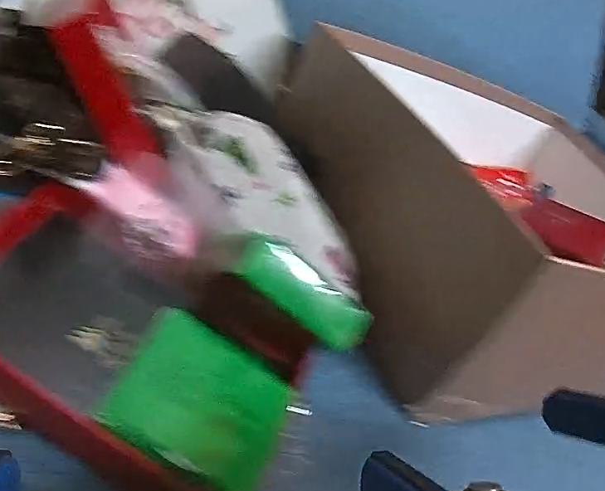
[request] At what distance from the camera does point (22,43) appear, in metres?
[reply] 0.284 metres
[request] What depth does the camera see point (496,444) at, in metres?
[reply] 0.329 metres
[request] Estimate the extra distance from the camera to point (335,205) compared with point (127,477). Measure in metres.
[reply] 0.204 metres
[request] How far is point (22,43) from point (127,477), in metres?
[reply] 0.224 metres
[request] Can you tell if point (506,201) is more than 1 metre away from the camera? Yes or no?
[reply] No
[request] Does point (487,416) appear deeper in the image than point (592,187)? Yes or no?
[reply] No
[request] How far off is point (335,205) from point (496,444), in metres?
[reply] 0.176 metres
